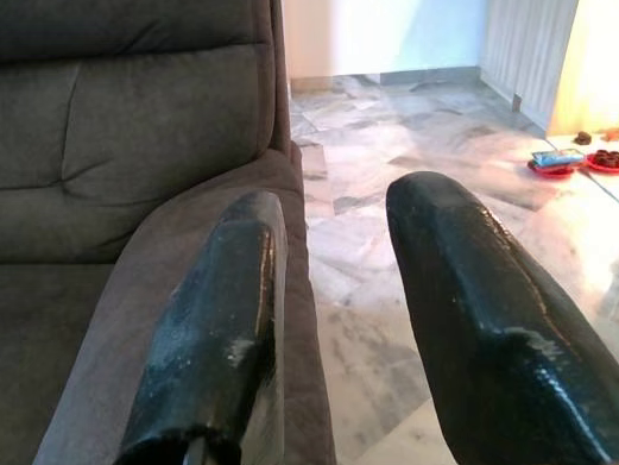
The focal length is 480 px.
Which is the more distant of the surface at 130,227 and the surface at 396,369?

the surface at 396,369

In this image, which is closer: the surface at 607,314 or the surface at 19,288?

the surface at 19,288

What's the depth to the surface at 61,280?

72.6 centimeters

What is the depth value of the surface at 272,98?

77.8 centimeters

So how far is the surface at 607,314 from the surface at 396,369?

56.5 centimeters

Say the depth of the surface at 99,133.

70.1 centimeters

